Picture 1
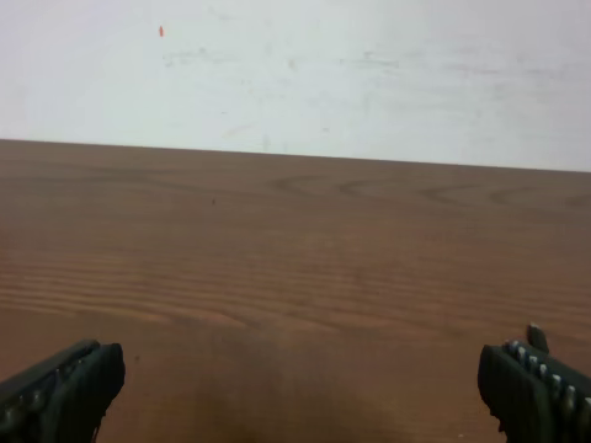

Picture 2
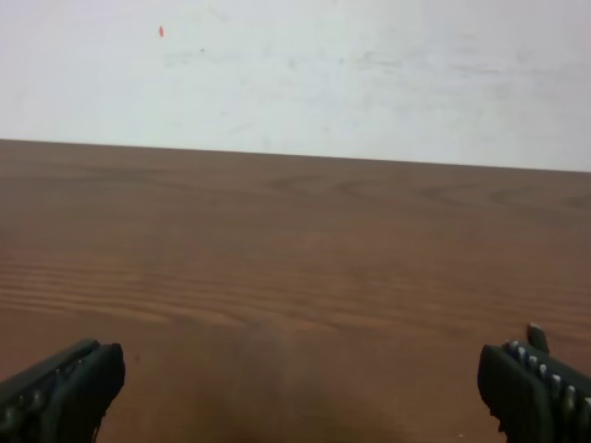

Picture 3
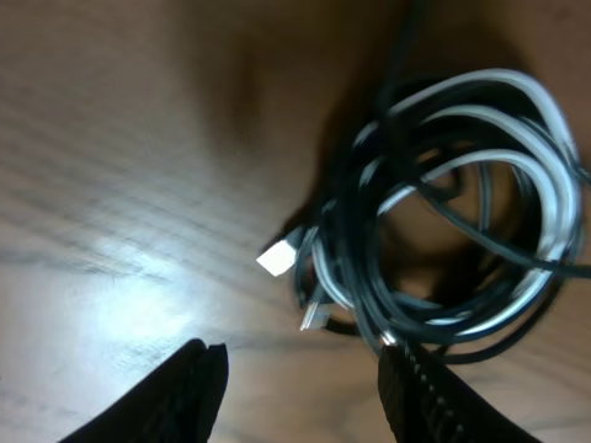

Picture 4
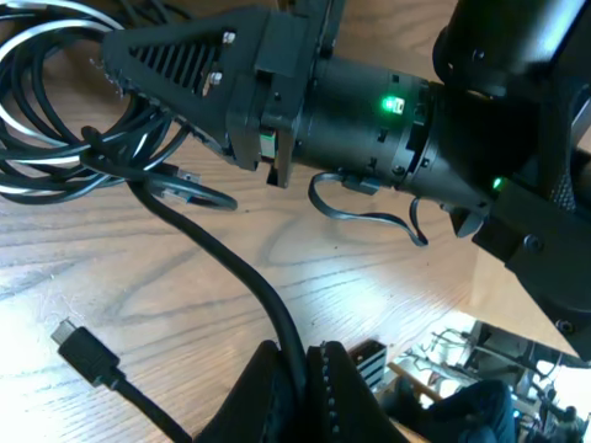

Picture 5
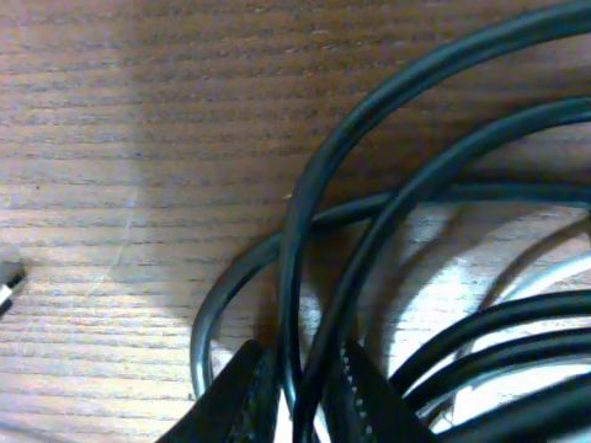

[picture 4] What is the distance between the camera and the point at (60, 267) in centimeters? 25.0 centimeters
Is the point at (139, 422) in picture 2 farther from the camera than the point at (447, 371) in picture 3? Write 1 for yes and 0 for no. 1
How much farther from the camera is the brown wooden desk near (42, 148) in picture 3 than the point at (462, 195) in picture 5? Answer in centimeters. 6.4 centimeters
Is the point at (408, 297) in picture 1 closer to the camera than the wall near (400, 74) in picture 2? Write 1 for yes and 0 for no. 1
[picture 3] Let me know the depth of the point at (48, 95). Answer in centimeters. 13.5 centimeters
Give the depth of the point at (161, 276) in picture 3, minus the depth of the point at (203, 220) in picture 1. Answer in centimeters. -28.5 centimeters
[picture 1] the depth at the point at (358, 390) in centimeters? 27.3 centimeters
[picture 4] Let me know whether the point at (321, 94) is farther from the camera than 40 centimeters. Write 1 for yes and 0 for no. 0
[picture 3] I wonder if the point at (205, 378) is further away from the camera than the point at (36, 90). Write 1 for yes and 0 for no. 0
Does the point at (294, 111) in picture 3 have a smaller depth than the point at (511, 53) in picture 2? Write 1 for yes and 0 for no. 1
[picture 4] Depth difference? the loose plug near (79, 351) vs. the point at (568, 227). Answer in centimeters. 12.7 centimeters
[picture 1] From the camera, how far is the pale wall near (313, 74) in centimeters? 54.6 centimeters
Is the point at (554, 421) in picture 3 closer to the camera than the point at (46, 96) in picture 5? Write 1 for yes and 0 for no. 0
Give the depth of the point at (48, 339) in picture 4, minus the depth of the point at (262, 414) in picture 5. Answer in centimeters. 17.9 centimeters
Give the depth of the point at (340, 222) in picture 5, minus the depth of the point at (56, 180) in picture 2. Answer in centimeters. -43.7 centimeters
